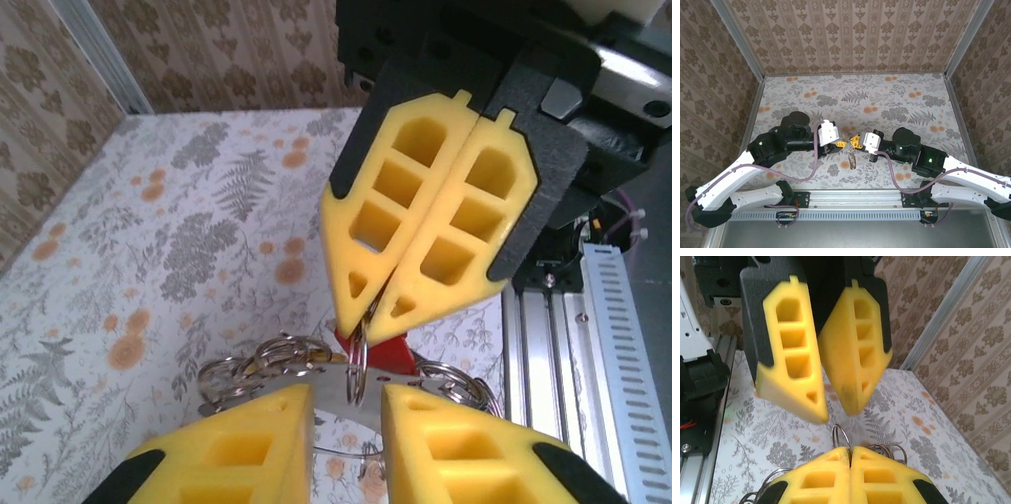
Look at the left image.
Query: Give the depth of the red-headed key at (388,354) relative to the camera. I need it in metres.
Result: 0.116 metres
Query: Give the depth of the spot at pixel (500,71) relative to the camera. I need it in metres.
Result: 0.102 metres
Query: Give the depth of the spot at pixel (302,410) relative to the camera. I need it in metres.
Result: 0.080 metres
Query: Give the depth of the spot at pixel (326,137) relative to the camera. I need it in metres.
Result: 0.679 metres
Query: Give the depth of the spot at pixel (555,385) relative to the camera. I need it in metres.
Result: 0.392 metres
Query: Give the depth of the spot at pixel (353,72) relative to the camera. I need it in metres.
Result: 0.139 metres
